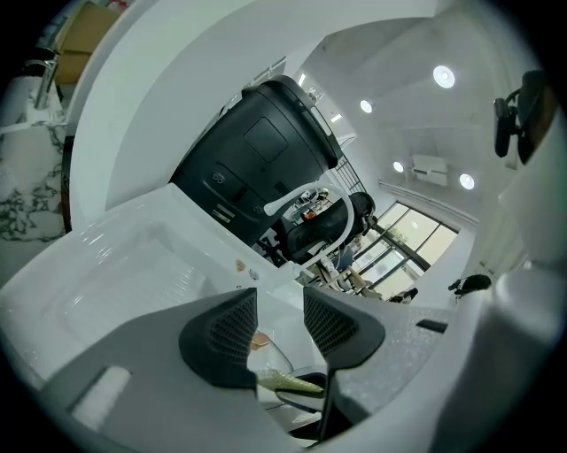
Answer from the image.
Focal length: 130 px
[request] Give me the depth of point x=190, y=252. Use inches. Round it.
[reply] 12 inches, roughly.
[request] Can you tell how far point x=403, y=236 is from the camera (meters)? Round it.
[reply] 4.57 meters, roughly.
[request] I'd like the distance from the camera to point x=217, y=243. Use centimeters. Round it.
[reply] It's roughly 37 centimeters from the lens.
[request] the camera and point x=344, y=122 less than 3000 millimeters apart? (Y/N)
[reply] N
